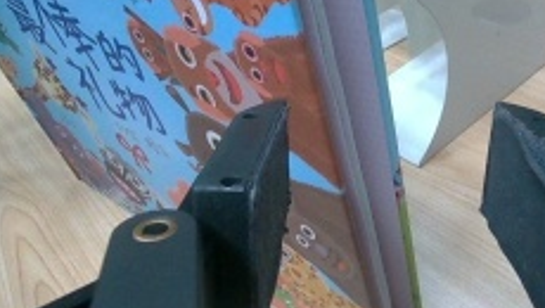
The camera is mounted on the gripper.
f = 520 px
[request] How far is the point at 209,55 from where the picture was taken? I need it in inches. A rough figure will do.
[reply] 6
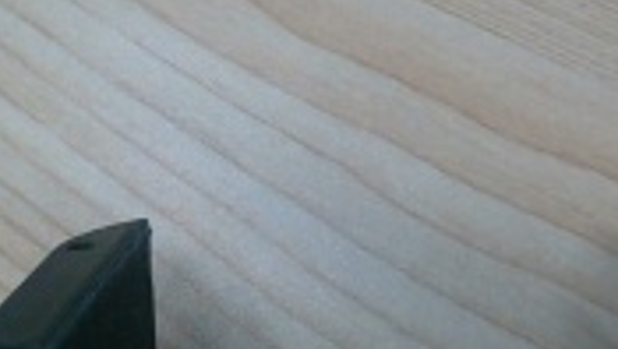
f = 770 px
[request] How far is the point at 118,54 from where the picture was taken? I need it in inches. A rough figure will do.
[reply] 5
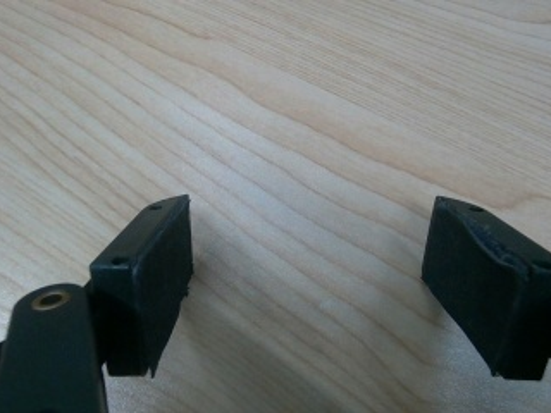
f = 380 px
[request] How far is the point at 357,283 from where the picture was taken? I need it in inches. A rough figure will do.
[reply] 4
